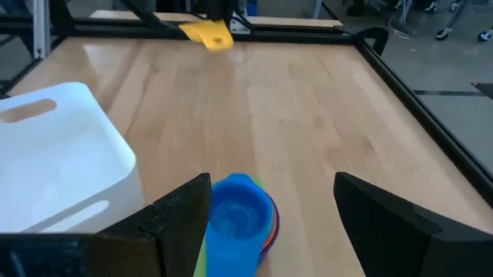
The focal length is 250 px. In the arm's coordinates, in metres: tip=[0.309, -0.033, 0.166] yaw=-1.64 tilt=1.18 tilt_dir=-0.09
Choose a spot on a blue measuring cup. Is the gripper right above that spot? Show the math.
Blue measuring cup: at (240, 210)
Going straight down, the gripper lands: below the image
Error right in the image ≈ -0.011 m
Error up in the image ≈ 0.064 m
Image right, in the arm's axes = (cos(yaw), sin(yaw)) = (cos(-1.64), sin(-1.64)) = (-0.069, -0.998)
Image up, in the arm's axes = (-sin(yaw), cos(yaw)) = (0.998, -0.069)
Move = error right × image right + error up × image up = -0.011 × (-0.069, -0.998) + 0.064 × (0.998, -0.069) = (0.065, 0.007) m
Target = tip + move = (0.309, -0.033) + (0.065, 0.007) = (0.374, -0.026) m
Length of the move = √(0.065² + 0.007²) = 0.065 m
Lined up (within 0.02 m)? 0.065 ≥ 0.02, so no
